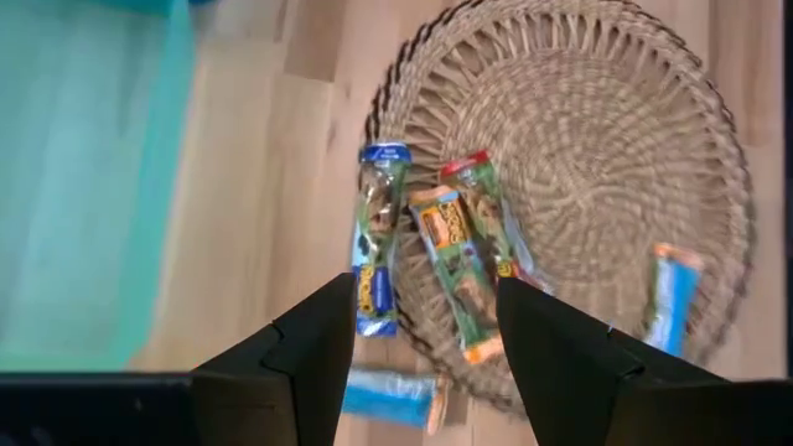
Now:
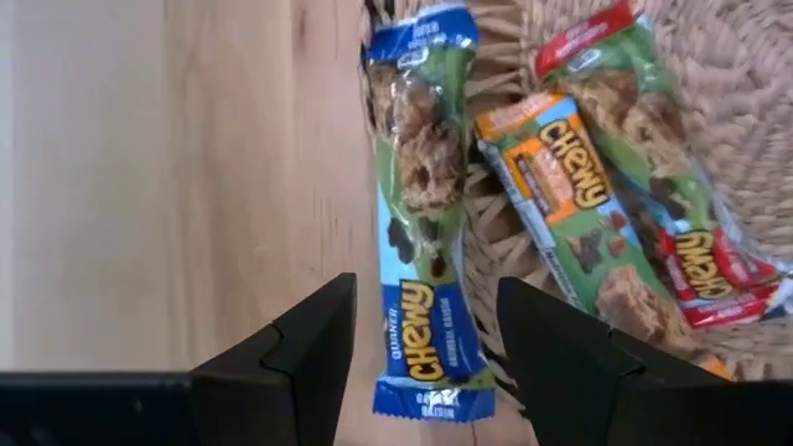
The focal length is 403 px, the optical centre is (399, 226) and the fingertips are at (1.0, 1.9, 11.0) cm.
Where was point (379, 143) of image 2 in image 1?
[360, 199]
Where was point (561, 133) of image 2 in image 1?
[448, 206]
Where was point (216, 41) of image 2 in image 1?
[289, 136]
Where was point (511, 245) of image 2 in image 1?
[419, 258]
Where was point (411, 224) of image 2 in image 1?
[369, 238]
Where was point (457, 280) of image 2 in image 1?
[387, 267]
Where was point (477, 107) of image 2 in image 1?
[412, 187]
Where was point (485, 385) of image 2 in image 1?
[393, 318]
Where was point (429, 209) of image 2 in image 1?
[378, 233]
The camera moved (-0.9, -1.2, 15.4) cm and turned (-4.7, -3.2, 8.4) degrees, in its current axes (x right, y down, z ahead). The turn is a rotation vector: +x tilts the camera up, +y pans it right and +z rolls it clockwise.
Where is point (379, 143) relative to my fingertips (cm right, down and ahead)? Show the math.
In image 1: (360, 199)
Lens distortion: small
Corrected for the turn = (360, 199) rotated by (4.7, 3.2, -8.4) degrees = (376, 170)
Shift in y = 170 − 143 = 27 px
Pixels from centre = 170 − 226 = -56 px
Depth = (focal length × move down − pixels from centre × move ahead) ÷ shift = (403 × (-1.2) − (-56) × 15.4) ÷ 27 = (-483.6 − (-862.4)) ÷ 27 = 378.8 ÷ 27 = 14.0 cm
Right of the camera = (x − centre x) × depth ÷ focal length = (379 − 399) × 14.0 ÷ 403 = -0.7 cm
Down from the camera = (y − centre y) × depth ÷ focal length = (143 − 226) × 14.0 ÷ 403 = -2.9 cm
From the fingertips = (right, down, depth) − fingertips = (-0.7, -2.9, 14.0) − (1.0, 1.9, 11.0) = (-1.7, -4.8, 3.0) cm
Between the fingers? no
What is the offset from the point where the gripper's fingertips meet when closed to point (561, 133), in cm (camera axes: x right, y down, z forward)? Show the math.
In image 1: (448, 206)
Lens distortion: small
Corrected for the turn = (448, 206) rotated by (4.7, 3.2, -8.4) degrees = (465, 164)
Shift in x = 465 − 561 = -96 px
Pixels from centre = 465 − 399 = 66 px
Depth = (focal length × move right − pixels from centre × move ahead) ÷ shift = (403 × (-0.9) − 66 × 15.4) ÷ (-96) = (-362.7 − 1016.4) ÷ (-96) = -1379.1 ÷ (-96) = 14.4 cm
Right of the camera = (x − centre x) × depth ÷ focal length = (561 − 399) × 14.4 ÷ 403 = 5.8 cm
Down from the camera = (y − centre y) × depth ÷ focal length = (133 − 226) × 14.4 ÷ 403 = -3.3 cm
From the fingertips = (right, down, depth) − fingertips = (5.8, -3.3, 14.4) − (1.0, 1.9, 11.0) = (4.8, -5.2, 3.4) cm
Between the fingers? no
